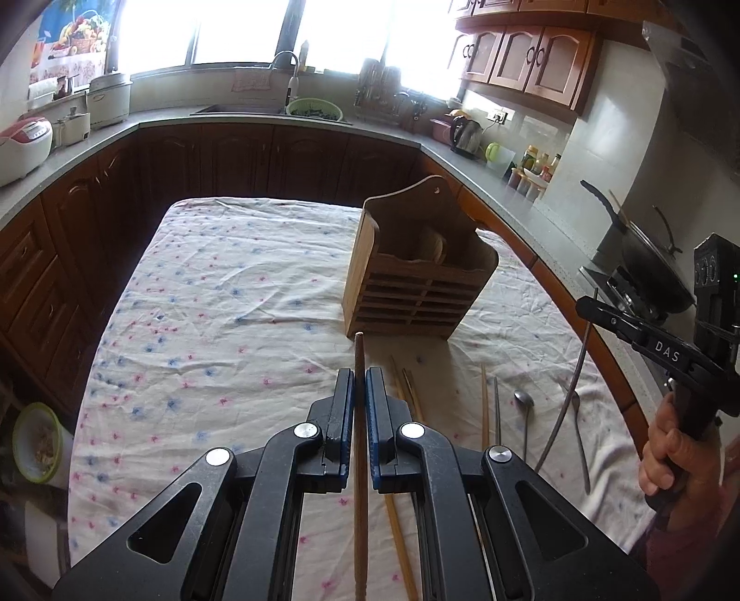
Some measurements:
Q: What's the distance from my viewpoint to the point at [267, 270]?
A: about 38.0 centimetres
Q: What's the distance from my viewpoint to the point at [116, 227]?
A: about 92.3 centimetres
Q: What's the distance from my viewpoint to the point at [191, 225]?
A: about 41.8 centimetres
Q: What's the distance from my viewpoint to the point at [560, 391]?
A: about 34.0 centimetres
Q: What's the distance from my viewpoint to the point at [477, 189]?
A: about 86.9 centimetres
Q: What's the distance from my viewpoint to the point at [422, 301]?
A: about 31.0 centimetres
